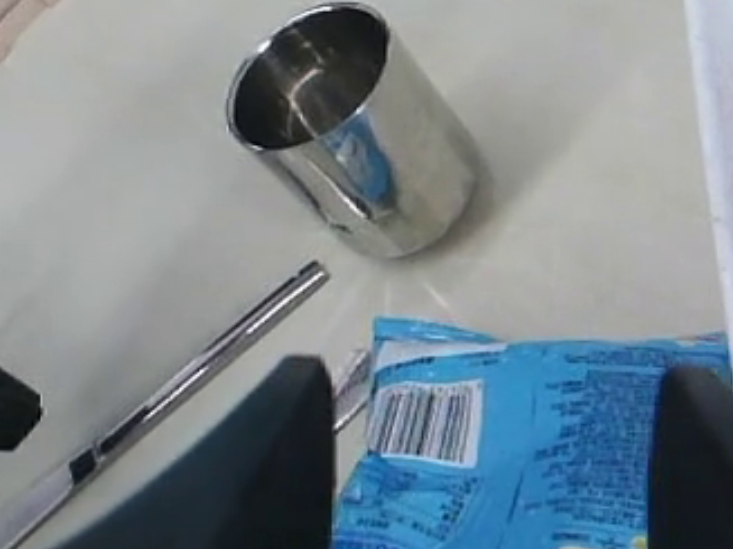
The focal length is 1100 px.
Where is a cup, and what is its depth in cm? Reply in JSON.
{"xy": [384, 162], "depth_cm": 37.3}
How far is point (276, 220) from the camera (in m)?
0.463
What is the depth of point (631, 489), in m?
0.288
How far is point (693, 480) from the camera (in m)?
0.100
